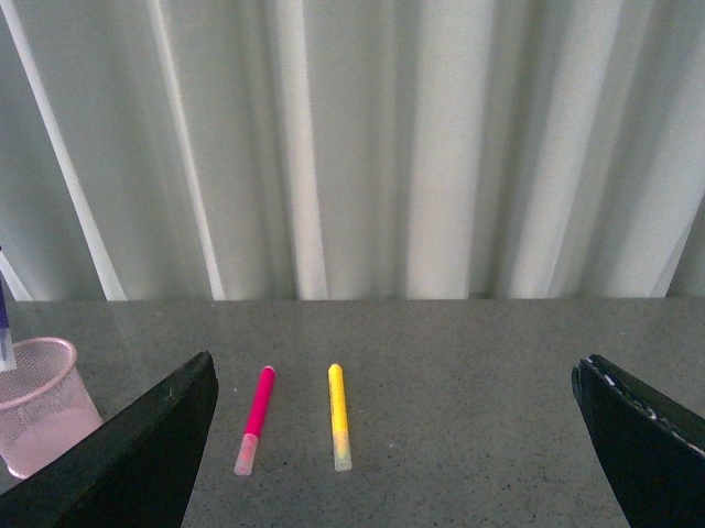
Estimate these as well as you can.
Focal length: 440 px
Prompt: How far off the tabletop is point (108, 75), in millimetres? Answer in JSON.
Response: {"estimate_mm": 315}

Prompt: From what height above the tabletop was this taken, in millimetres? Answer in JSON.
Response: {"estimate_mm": 353}

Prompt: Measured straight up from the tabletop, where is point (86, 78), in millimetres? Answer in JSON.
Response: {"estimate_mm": 313}

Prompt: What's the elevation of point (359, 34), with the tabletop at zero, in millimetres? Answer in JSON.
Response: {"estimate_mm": 352}

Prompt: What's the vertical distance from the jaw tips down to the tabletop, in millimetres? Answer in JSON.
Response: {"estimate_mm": 286}

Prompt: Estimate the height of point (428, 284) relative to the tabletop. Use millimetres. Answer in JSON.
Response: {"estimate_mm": 18}

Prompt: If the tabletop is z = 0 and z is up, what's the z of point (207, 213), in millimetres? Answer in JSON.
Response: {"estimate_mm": 144}

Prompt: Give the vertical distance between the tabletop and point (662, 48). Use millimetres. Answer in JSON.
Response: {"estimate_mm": 331}

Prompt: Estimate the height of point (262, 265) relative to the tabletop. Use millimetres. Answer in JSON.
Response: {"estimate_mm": 38}

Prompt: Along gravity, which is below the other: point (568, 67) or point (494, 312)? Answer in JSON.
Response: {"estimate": "point (494, 312)"}

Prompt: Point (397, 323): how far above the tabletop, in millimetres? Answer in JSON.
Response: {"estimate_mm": 0}

